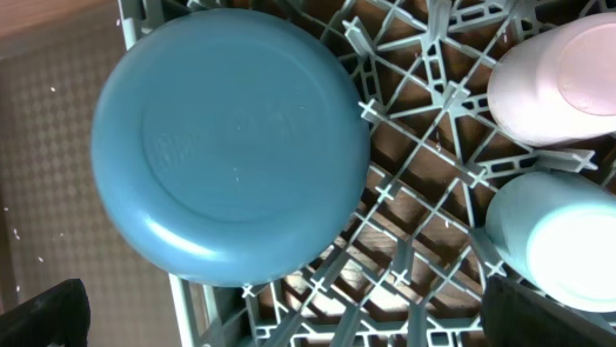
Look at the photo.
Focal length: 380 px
Which sits further from the lens, the point at (46,221) or the point at (428,80)?
Answer:
point at (46,221)
48 cm — is the point at (265,53) closer than that to the camera? (yes/no)
Answer:
yes
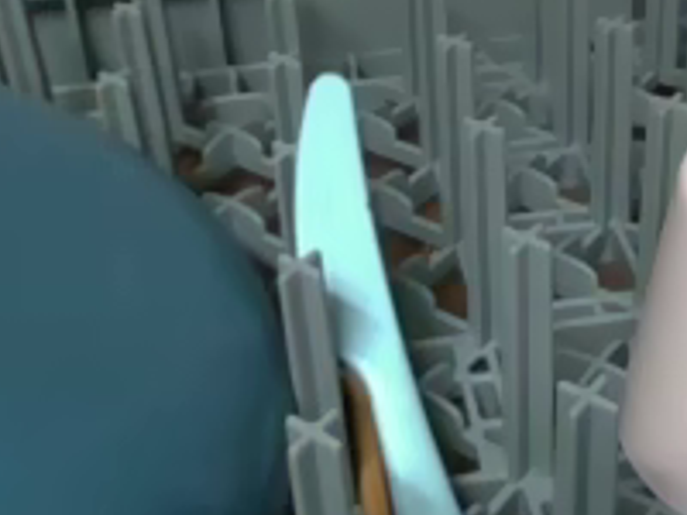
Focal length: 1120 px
Which sits further from the lens, the point at (293,341) or the point at (575,424)?
Answer:
point at (293,341)
63 cm — is the point at (571,228) closer than that to the camera? (yes/no)
Answer:
yes
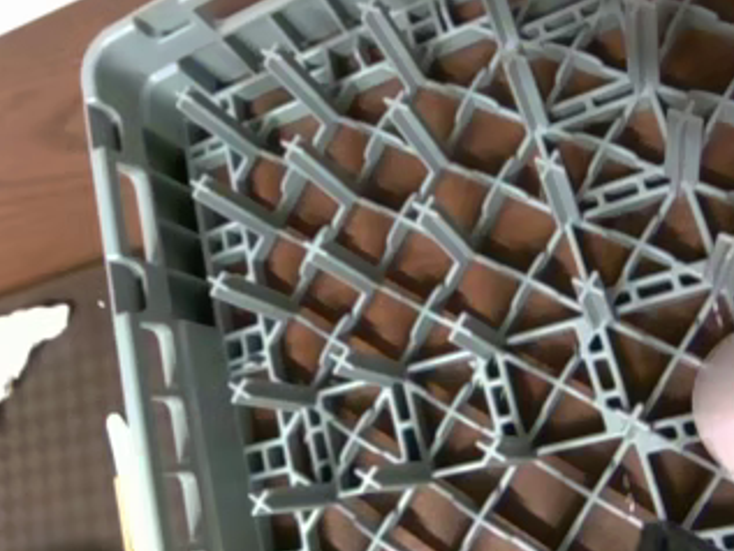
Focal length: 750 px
Which sits further from the lens, the point at (121,128) or the point at (93,218)?
Answer:
point at (93,218)
90 cm — is the point at (47,232) closer than that to the camera? (yes/no)
Answer:
yes
